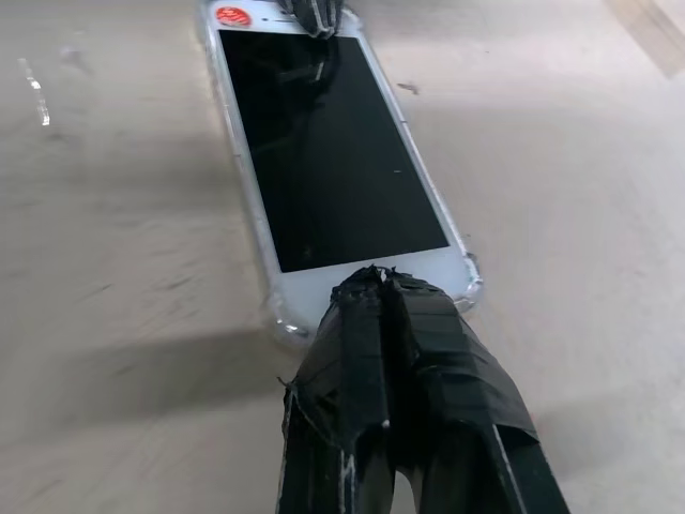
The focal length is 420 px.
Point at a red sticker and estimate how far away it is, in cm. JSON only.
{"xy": [230, 16], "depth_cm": 13.6}
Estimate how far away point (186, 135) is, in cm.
11.8
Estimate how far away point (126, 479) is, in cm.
8.0
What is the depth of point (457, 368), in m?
0.062
